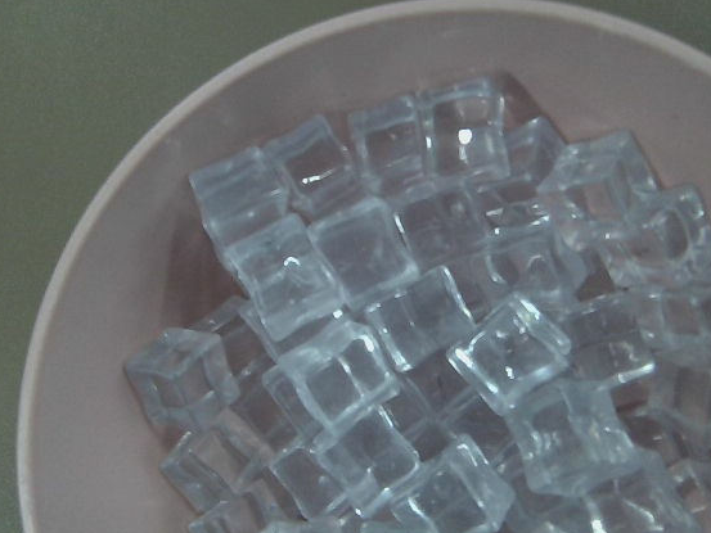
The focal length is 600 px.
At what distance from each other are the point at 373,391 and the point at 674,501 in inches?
3.35

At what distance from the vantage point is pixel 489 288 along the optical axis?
16.5 centimetres

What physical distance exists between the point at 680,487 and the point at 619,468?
0.69 inches

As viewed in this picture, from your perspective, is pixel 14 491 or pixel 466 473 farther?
pixel 14 491

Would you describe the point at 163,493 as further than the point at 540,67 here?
Yes

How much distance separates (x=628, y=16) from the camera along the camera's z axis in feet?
0.745

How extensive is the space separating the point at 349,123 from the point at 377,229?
0.029m

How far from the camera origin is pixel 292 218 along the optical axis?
16.4cm

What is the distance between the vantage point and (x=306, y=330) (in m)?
0.166

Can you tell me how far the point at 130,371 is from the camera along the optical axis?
168 millimetres

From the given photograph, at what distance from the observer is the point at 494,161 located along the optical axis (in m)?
0.162

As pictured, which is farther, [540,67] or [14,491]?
[14,491]

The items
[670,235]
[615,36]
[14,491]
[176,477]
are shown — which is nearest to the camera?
[615,36]

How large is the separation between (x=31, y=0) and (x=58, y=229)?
0.323 ft

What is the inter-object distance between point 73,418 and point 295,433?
60mm

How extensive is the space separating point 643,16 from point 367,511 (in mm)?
203

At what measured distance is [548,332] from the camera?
165 mm

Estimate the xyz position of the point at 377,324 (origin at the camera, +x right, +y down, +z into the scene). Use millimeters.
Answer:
(6, 16, 165)

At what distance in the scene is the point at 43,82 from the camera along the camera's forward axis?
9.83 inches

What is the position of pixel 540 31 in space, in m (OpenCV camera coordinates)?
(0.042, -0.053, 0.136)

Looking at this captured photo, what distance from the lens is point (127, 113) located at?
24.5 cm

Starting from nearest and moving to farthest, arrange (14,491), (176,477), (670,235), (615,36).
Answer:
(615,36), (670,235), (176,477), (14,491)

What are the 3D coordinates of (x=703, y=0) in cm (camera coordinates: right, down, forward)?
(13.0, -10.0, 22.4)
